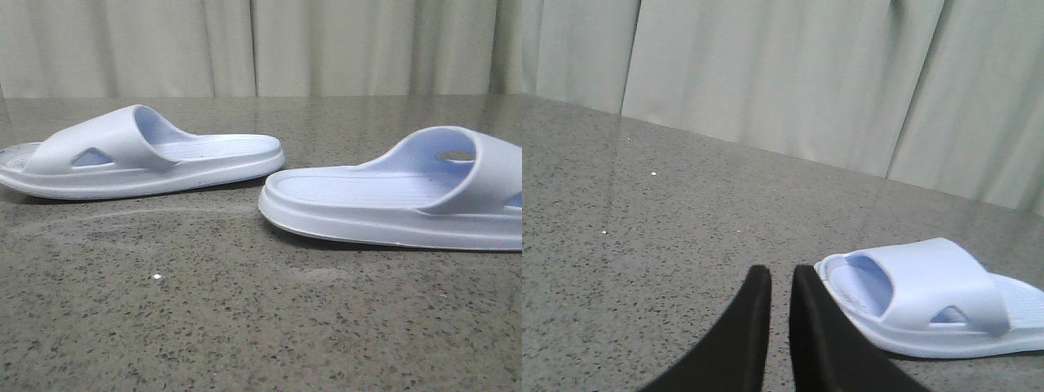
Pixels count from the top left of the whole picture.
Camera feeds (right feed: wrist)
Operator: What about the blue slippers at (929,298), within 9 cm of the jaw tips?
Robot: No
